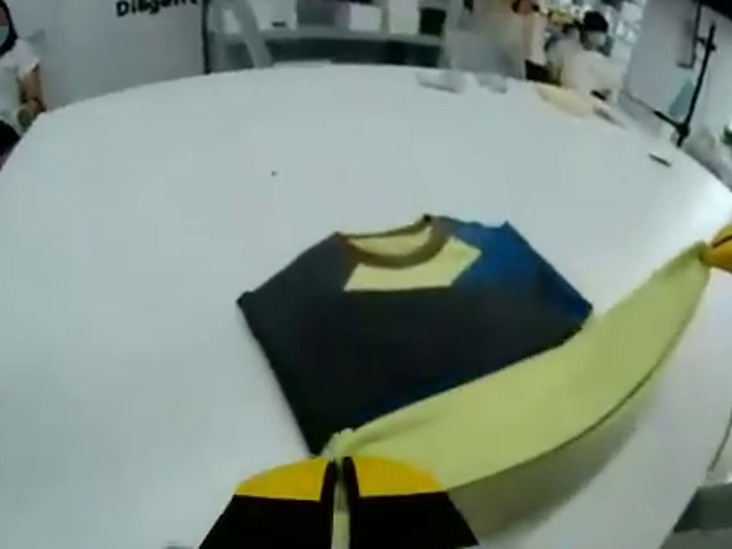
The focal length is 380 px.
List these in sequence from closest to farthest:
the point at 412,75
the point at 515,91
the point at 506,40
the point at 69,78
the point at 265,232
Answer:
1. the point at 265,232
2. the point at 412,75
3. the point at 515,91
4. the point at 506,40
5. the point at 69,78

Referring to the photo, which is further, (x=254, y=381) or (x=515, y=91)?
(x=515, y=91)

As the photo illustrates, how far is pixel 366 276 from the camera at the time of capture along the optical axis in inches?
14.23

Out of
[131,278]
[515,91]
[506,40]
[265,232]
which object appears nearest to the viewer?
[131,278]

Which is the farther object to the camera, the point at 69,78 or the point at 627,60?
the point at 627,60

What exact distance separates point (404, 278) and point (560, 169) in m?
0.500

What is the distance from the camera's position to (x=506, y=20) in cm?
131.0

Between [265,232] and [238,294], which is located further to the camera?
[265,232]

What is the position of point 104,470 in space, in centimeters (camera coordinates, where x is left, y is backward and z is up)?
(17.6, -19.2, -13.4)

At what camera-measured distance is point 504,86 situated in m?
1.051

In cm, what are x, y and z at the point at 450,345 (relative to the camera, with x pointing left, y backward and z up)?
(-7.1, -31.3, -5.8)

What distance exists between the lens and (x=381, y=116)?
2.296 ft

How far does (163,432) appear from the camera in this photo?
0.225 meters

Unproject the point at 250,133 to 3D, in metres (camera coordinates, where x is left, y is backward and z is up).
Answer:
(0.184, -0.578, 0.231)

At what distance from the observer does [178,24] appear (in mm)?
1837

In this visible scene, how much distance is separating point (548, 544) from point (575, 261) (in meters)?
0.344

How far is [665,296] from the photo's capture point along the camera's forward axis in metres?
0.237

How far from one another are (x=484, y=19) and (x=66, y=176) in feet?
5.441

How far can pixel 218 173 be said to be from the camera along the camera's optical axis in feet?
1.556

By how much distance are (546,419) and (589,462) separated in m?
0.160

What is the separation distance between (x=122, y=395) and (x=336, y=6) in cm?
280.8

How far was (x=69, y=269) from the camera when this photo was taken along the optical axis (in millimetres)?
315

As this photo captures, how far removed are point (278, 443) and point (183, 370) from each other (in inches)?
3.69
